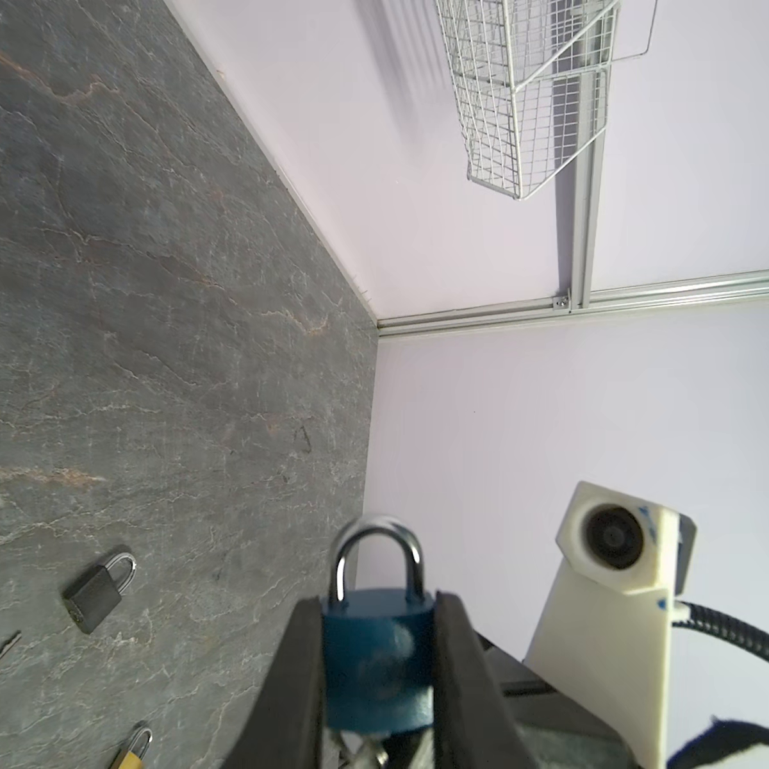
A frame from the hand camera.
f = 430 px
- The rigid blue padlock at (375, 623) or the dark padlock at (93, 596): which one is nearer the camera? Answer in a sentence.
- The closer one is the rigid blue padlock.
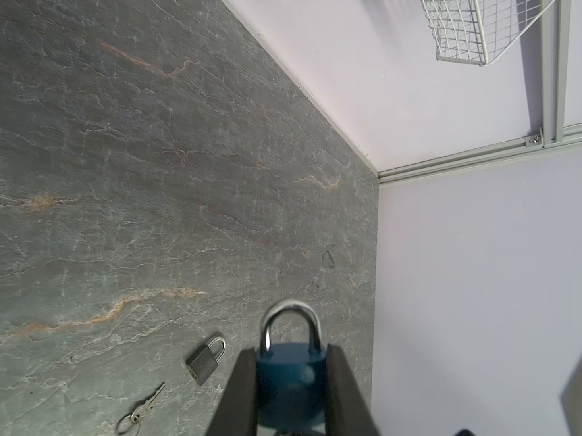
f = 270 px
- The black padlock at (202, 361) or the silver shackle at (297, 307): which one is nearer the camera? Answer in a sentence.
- The closer one is the silver shackle.
